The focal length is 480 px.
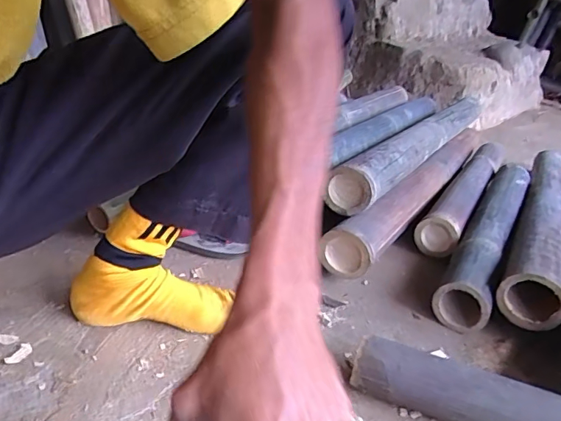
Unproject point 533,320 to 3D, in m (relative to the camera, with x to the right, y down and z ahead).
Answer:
(0.324, 0.141, 0.609)

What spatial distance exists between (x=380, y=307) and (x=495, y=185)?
0.49 m

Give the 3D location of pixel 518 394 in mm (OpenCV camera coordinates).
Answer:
(236, 182, 471)

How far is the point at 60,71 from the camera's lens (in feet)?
1.37

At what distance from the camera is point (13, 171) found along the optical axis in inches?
15.97

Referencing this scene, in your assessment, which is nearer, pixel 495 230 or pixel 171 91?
pixel 171 91

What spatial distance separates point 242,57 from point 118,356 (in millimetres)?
356

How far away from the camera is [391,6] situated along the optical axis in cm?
169.4

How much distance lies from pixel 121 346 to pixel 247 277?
356mm

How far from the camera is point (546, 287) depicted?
593 mm

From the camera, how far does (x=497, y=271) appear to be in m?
0.70

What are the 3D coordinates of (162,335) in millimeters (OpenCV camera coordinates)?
(-143, 151, 576)

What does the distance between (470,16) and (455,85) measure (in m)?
0.71

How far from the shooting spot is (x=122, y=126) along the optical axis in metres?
0.42

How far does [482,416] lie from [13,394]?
0.47 metres

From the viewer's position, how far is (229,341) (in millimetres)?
247

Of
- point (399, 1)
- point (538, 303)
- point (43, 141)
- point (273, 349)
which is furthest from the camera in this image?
point (399, 1)

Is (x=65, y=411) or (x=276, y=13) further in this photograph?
(x=65, y=411)

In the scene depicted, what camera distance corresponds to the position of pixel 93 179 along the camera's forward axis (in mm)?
426

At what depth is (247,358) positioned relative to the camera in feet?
0.79

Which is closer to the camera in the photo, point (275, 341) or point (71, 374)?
point (275, 341)

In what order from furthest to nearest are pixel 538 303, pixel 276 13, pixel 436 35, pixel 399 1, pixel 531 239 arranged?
pixel 436 35 > pixel 399 1 > pixel 531 239 > pixel 538 303 > pixel 276 13

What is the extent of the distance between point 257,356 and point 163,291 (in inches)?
13.79
